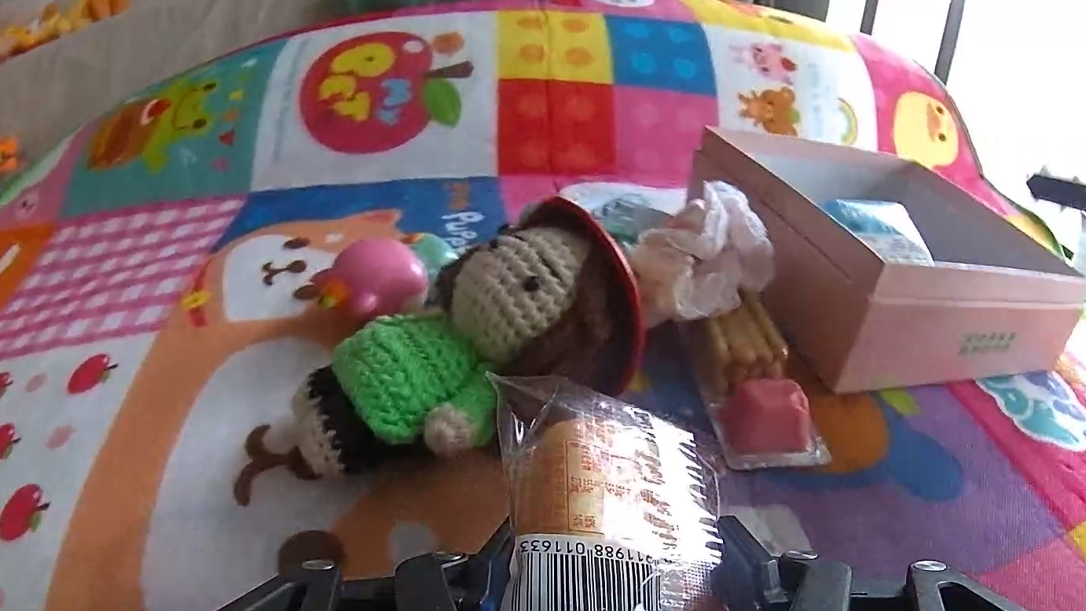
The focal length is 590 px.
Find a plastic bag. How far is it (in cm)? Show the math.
Pixel: (712, 252)
Opposite edges: (668, 220), (730, 309)
Size in the image = sqrt((730 - 668)^2 + (309 - 220)^2) = 108 px
Real size ≈ 4.9 cm
Distance from the camera = focal length * real size / size in the image = 590 * 4.9 / 108 = 26.8 cm
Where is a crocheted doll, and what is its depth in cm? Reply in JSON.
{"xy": [541, 298], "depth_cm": 18.8}
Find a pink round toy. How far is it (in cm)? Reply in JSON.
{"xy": [376, 277], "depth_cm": 23.9}
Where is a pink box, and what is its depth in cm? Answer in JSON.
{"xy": [996, 305], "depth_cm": 25.5}
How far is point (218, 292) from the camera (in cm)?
26.7
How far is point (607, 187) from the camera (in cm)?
42.8
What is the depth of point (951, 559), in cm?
18.9
